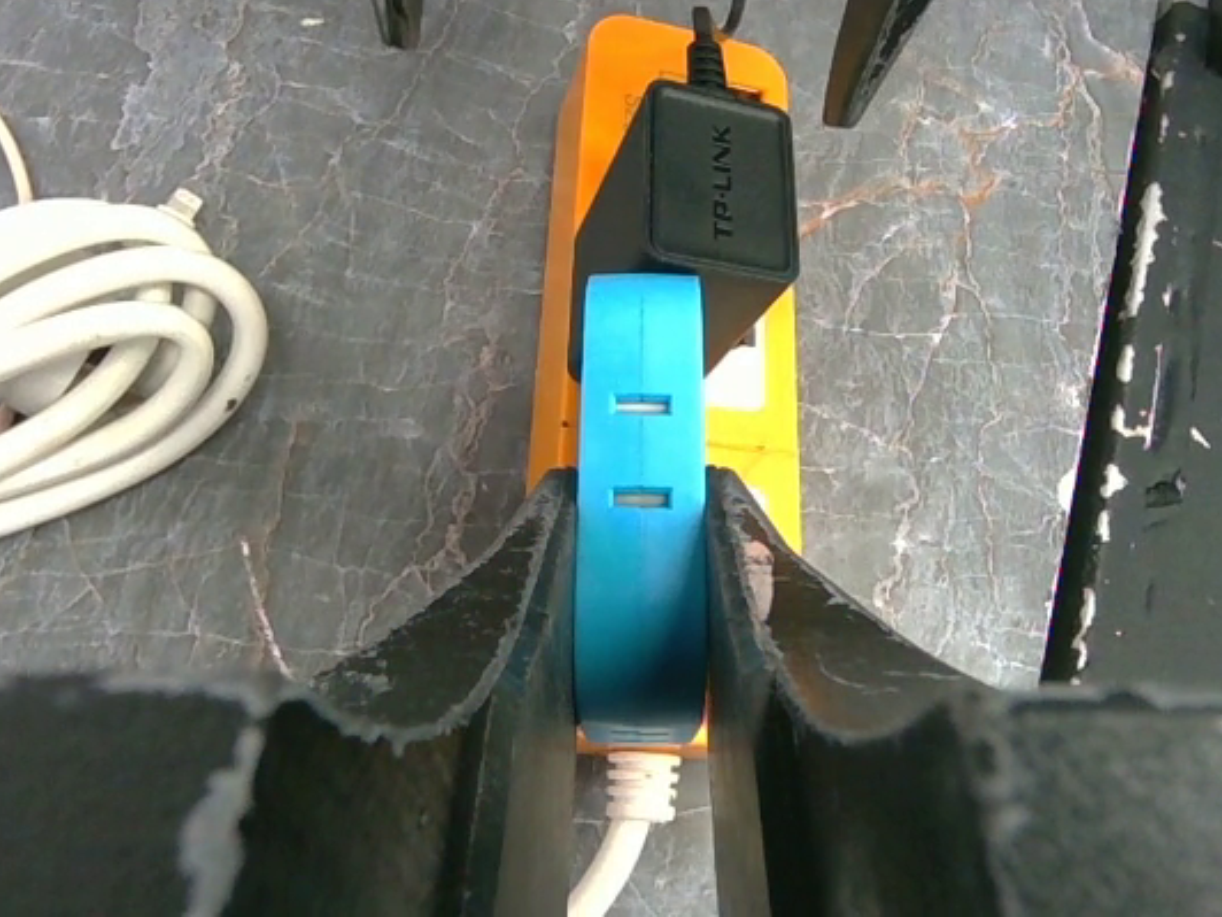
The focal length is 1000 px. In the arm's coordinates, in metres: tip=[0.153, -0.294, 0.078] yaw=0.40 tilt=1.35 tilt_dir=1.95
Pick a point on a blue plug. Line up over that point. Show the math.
Blue plug: pixel (642, 387)
Spot straight below the gripper: (643, 492)
Gap right in the image ≈ -0.002 m
Gap up in the image ≈ 0.007 m
Image right, in the arm's axes = (cos(yaw), sin(yaw)) = (cos(0.40), sin(0.40)) = (0.921, 0.389)
Image up, in the arm's axes = (-sin(yaw), cos(yaw)) = (-0.389, 0.921)
Move = gap right × image right + gap up × image up = -0.002 × (0.921, 0.389) + 0.007 × (-0.389, 0.921) = (-0.005, 0.006) m
New position = tip + move = (0.153, -0.294) + (-0.005, 0.006) = (0.148, -0.288) m
Length of the move = √((-0.005)² + 0.006²) = 0.008 m
Lined up before moving (within 0.02 m)? 0.008 < 0.02, so yes
